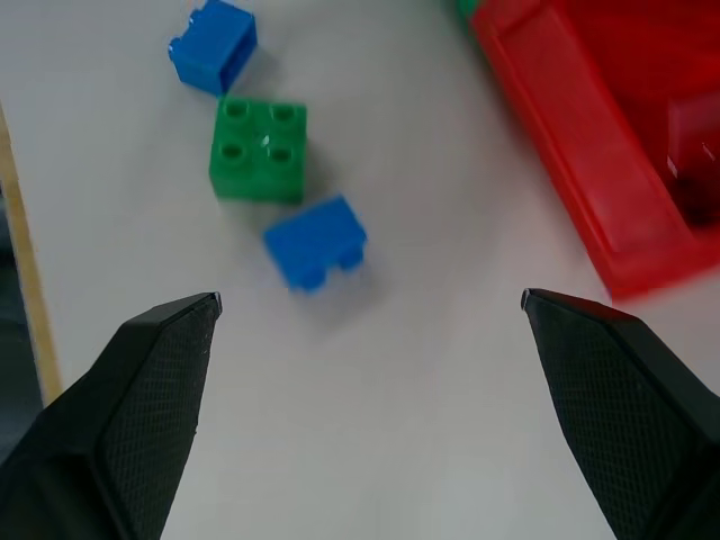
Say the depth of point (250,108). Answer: 16.5 cm.
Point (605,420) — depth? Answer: 7.3 cm.
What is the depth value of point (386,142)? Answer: 19.4 cm.
